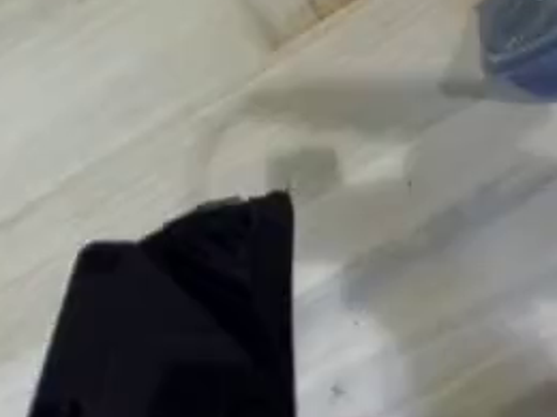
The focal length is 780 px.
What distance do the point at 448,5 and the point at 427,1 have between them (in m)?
0.013

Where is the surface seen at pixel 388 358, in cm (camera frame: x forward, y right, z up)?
(48.2, 6.7, -9.1)

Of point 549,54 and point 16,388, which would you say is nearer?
point 549,54

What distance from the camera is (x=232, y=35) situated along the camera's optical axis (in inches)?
18.78

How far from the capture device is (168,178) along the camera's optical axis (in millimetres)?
488

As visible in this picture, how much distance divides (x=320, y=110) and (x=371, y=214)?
7.1 cm

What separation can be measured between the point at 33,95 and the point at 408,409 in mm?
304

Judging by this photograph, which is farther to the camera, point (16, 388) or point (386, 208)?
point (16, 388)

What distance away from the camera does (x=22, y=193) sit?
499 millimetres

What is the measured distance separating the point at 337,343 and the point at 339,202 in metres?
0.087

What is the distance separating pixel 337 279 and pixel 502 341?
0.105m

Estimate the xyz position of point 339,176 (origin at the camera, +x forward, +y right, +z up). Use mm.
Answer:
(476, 38, 20)

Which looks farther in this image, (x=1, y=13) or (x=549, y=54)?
(x=1, y=13)

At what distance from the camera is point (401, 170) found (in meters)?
0.472

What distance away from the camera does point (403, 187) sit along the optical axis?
0.473m

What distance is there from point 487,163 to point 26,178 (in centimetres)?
28.7

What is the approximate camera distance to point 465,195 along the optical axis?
46.9 centimetres

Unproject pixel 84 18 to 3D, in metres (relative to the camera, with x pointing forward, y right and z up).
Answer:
(0.487, -0.122, 0.120)

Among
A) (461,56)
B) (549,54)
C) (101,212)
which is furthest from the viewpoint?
(101,212)

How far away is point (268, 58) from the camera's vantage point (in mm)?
476

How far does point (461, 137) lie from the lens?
466mm

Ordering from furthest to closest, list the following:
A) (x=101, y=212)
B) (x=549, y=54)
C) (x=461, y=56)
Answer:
(x=101, y=212) → (x=461, y=56) → (x=549, y=54)

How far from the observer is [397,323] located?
0.479 metres
